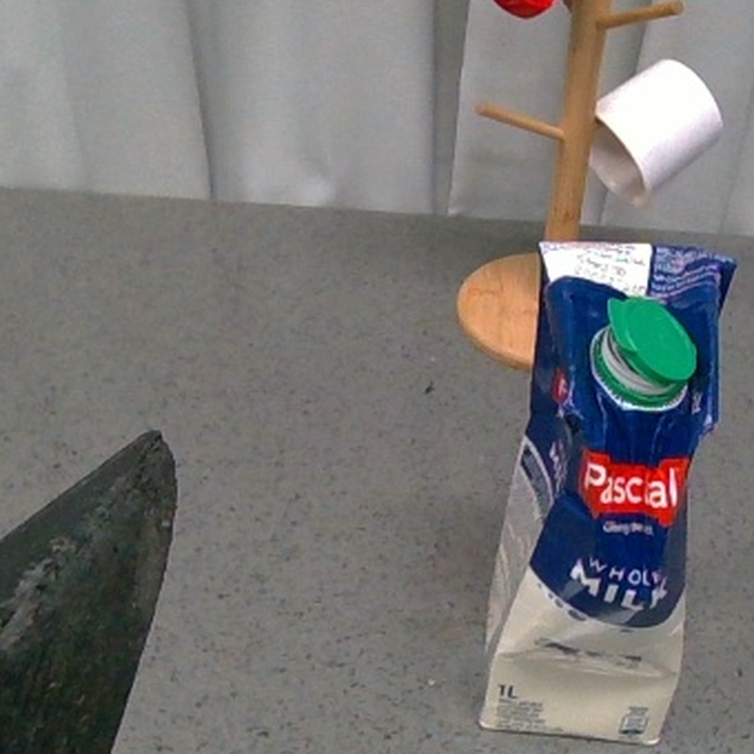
### Please give the horizontal and the vertical move that line up the jaws with the milk. Give it in centimeters.
The horizontal and vertical correction to target the milk is 3.6 cm right and 11.7 cm down.

### Where along the depth axis is the milk, counting from the camera in centimeters?
The distance from the camera to the milk comes out to 26.6 cm.

